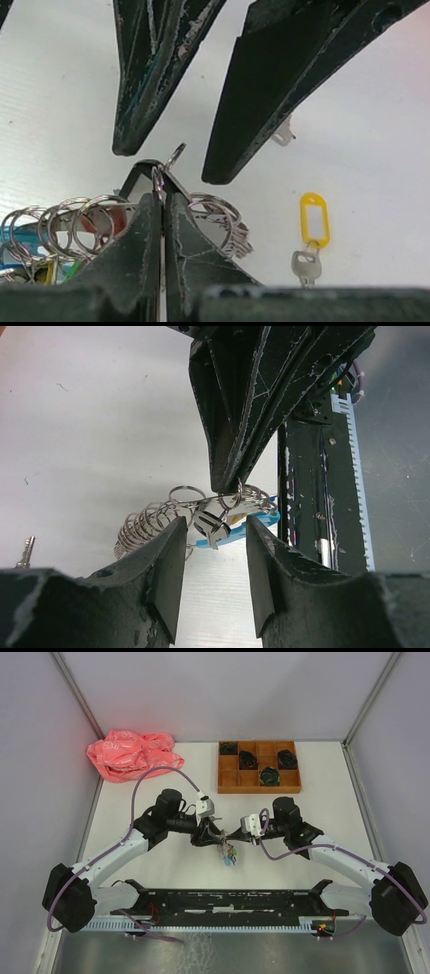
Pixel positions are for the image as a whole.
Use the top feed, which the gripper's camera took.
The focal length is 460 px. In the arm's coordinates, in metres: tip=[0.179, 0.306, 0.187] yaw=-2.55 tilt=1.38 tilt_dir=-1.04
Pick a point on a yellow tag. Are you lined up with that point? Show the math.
Yellow tag: at (312, 222)
Going straight down, the gripper lands at: (80, 297)
Gap right in the image ≈ 0.183 m
Gap up in the image ≈ 0.068 m
Image right, in the arm's axes = (cos(yaw), sin(yaw)) = (cos(-2.55), sin(-2.55)) = (-0.830, -0.558)
Image up, in the arm's axes = (-sin(yaw), cos(yaw)) = (0.558, -0.830)
Move = gap right · image right + gap up · image up = 0.183 · (-0.830, -0.558) + 0.068 · (0.558, -0.830) = (-0.114, -0.159) m
Goal = tip + move = (0.179, 0.306) + (-0.114, -0.159) = (0.065, 0.147) m
Length of the move = √((-0.114)² + (-0.159)²) = 0.196 m
Lined up (within 0.02 m)? 0.196 ≥ 0.02, so no
